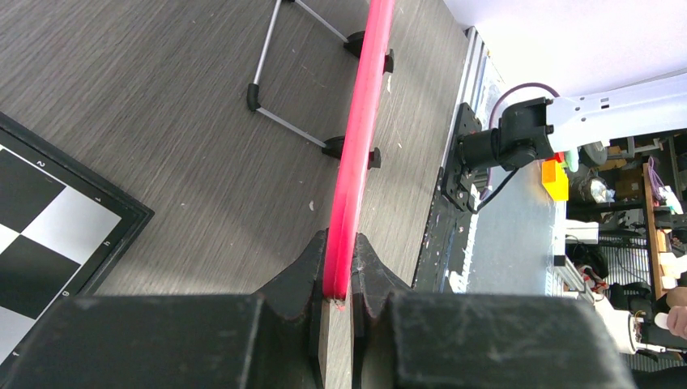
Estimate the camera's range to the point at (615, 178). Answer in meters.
It's roughly 3.182 meters from the lens.

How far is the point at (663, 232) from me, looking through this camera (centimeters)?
246.8 centimeters.

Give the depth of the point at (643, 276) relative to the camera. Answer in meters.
The depth is 2.926 meters.

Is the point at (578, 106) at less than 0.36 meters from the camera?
No

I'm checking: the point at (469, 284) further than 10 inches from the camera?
Yes

